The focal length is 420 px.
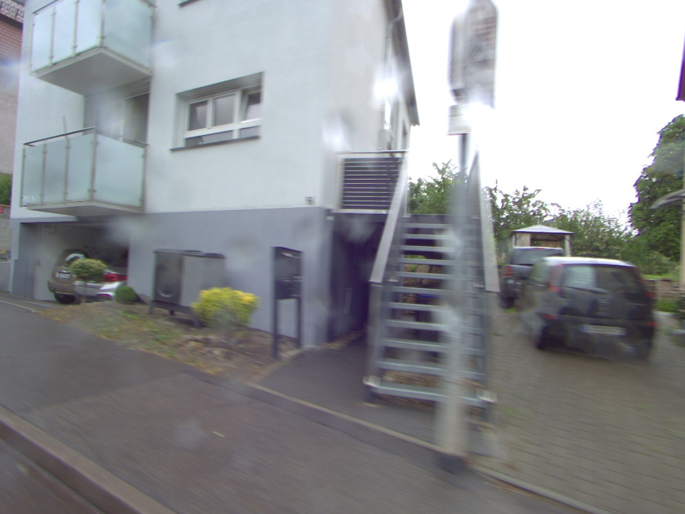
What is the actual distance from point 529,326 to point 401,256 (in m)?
4.23

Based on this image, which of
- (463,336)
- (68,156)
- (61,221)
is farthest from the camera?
(61,221)

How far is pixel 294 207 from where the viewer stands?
6666 millimetres

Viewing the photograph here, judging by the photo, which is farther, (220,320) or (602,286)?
(602,286)

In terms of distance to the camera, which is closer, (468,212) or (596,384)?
(468,212)

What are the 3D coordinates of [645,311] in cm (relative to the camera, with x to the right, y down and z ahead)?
(430, 75, 606)

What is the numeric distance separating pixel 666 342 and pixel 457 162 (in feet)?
22.5

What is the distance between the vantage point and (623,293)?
619 centimetres

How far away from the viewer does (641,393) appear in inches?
195

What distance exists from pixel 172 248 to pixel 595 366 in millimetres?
7372

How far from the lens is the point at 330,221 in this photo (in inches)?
271

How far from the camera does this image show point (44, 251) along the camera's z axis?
1203 cm

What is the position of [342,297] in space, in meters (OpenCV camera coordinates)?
(-0.01, 0.72, 7.93)

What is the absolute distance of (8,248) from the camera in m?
13.8

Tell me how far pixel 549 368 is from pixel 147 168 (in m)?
8.00

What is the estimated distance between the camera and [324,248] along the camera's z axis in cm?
657

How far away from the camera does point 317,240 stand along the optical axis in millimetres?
6384

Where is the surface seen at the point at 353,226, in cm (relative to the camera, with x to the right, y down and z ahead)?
(20, -54, 774)

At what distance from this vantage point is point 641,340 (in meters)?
6.04

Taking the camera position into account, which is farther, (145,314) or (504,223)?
(504,223)

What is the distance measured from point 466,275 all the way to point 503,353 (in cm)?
405

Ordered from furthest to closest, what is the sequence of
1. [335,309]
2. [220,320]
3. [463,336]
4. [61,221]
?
[61,221] → [335,309] → [220,320] → [463,336]

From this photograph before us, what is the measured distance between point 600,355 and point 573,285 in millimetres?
1144
